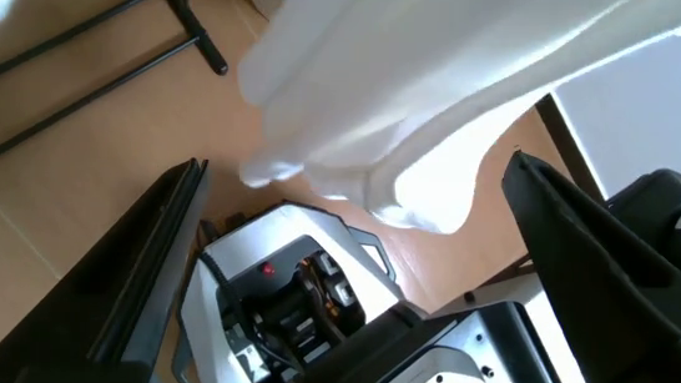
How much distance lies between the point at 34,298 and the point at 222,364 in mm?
531

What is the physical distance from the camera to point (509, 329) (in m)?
0.407

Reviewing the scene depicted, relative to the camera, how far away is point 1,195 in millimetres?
1001

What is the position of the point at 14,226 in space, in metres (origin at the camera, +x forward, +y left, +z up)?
(1.012, 0.830, -0.089)

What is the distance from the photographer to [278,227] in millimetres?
1008

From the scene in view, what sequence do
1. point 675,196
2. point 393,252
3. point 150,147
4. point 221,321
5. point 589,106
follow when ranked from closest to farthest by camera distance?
1. point 675,196
2. point 221,321
3. point 150,147
4. point 393,252
5. point 589,106

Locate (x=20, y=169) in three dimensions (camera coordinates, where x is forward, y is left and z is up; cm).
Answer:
(101.5, 81.8, 5.8)

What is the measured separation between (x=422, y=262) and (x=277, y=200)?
554 mm

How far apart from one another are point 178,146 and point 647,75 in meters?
1.547

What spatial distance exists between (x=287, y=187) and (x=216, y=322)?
461 millimetres

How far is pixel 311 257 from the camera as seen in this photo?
1115 mm

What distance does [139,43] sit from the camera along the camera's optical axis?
1.113 meters

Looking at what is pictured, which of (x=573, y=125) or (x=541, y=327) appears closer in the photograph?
(x=541, y=327)

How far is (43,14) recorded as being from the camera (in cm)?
102.8

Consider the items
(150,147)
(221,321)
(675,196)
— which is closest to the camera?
(675,196)

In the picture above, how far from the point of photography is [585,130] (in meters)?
1.714

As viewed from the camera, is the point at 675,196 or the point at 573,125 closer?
the point at 675,196

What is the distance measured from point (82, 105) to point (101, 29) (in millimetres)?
215

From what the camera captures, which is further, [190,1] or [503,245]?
[503,245]

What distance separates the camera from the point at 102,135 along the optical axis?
1.083 m

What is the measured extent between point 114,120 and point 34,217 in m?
0.321

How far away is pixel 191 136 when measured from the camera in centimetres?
116.5

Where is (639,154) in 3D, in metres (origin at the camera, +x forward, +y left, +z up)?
(1.589, -1.136, 0.143)
